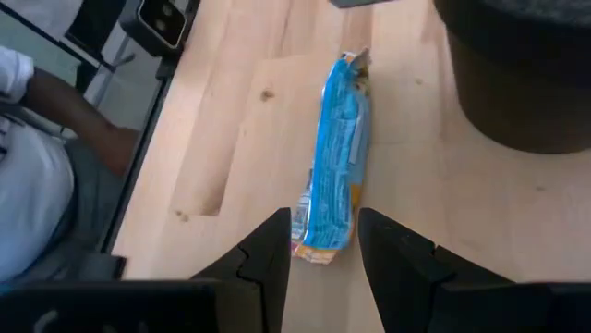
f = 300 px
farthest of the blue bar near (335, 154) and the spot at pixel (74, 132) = spot at pixel (74, 132)
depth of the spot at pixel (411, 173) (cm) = 17
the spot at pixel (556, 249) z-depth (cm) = 13
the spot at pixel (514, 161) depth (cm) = 15
